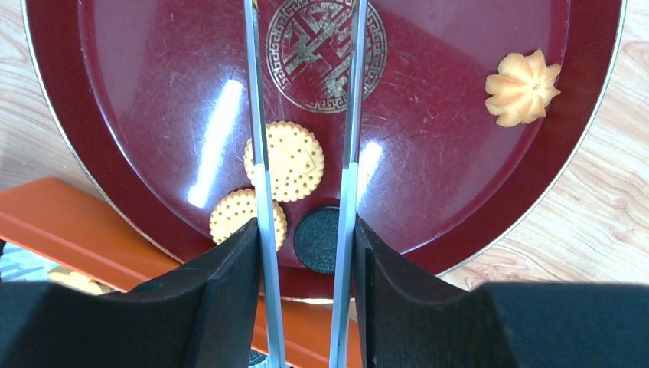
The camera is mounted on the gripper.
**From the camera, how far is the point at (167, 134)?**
It's 0.201 m away.

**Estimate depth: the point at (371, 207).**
The camera is 0.215 m from the point at (371, 207).

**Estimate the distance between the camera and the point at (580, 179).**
0.218 m or so.

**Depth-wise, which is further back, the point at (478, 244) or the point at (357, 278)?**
The point at (478, 244) is further.

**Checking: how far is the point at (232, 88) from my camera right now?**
It's roughly 0.194 m from the lens.

